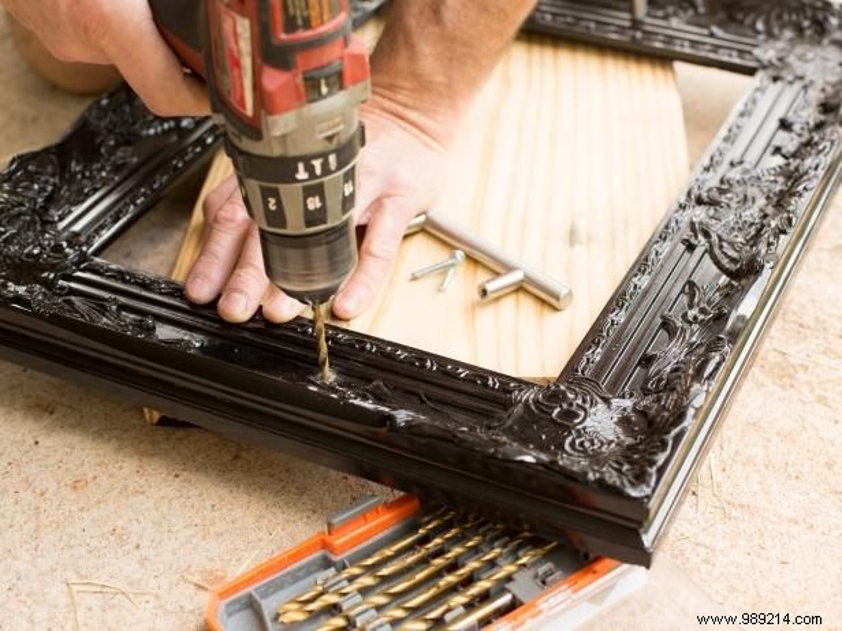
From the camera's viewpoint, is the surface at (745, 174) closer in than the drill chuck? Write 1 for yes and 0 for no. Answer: 0
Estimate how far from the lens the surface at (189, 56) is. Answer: about 26.9 inches
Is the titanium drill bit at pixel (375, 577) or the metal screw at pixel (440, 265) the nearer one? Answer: the titanium drill bit
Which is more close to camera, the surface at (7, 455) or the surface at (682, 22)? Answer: the surface at (7, 455)
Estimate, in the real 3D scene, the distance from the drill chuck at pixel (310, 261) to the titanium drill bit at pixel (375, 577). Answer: about 5.3 inches
